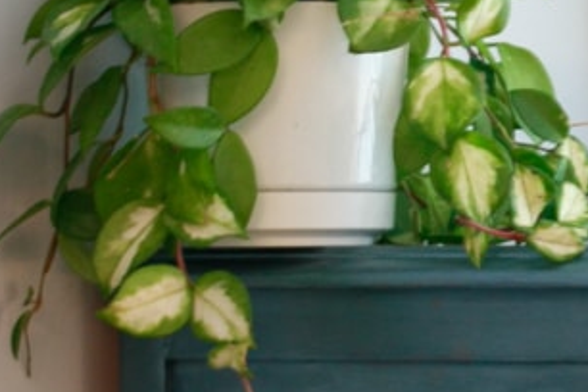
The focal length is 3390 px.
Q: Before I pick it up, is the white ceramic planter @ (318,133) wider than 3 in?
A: Yes
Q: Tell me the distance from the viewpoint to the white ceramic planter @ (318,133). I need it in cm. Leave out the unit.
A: 214.2
